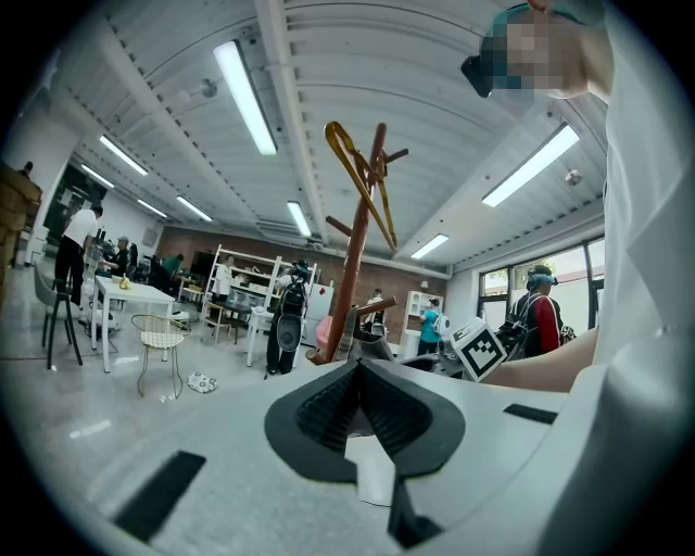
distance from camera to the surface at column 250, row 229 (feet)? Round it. Roughly 15 ft.
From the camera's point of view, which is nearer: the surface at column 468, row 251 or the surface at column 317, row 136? The surface at column 317, row 136.
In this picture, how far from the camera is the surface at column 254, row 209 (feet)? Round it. Roughly 12 ft.
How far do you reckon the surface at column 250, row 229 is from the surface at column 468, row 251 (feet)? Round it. Roughly 20 ft.
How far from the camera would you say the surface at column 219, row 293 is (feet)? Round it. Roughly 9 ft.
